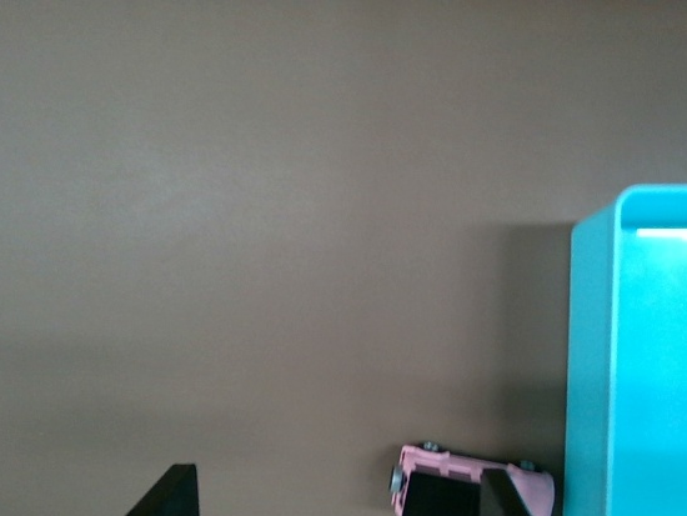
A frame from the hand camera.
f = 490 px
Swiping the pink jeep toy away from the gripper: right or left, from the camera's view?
right
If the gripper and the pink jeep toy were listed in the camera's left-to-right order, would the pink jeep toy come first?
no
